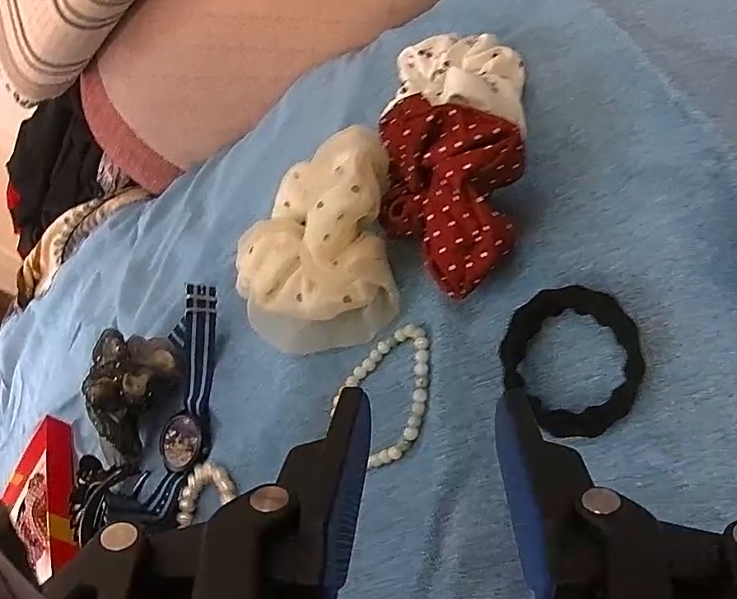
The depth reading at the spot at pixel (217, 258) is 38cm.
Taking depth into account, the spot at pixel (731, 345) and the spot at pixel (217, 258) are 34cm apart.
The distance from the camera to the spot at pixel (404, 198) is 22cm.
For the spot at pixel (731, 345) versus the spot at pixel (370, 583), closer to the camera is the spot at pixel (731, 345).
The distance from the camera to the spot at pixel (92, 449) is 39cm.
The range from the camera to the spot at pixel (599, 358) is 17cm.
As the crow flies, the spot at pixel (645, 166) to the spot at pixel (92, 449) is 46cm.
